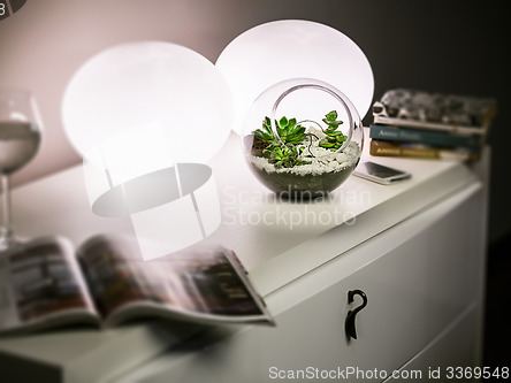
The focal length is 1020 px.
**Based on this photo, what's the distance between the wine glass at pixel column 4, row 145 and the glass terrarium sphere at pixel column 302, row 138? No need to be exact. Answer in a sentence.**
A straight line from the wine glass at pixel column 4, row 145 to the glass terrarium sphere at pixel column 302, row 138 would be 42 cm long.

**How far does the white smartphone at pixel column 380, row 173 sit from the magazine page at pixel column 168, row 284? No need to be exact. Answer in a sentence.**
The real-world distance between the magazine page at pixel column 168, row 284 and the white smartphone at pixel column 380, row 173 is approximately 50 cm.

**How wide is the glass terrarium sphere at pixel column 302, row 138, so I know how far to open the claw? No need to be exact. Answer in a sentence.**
Measured across, the glass terrarium sphere at pixel column 302, row 138 comes to 16 cm.

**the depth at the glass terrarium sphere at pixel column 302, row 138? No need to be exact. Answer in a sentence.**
Relative to the camera, the glass terrarium sphere at pixel column 302, row 138 sits at a depth of 137 cm.

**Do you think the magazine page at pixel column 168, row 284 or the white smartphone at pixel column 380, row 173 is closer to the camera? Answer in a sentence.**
Between the magazine page at pixel column 168, row 284 and the white smartphone at pixel column 380, row 173, the one closer to the camera is the magazine page.

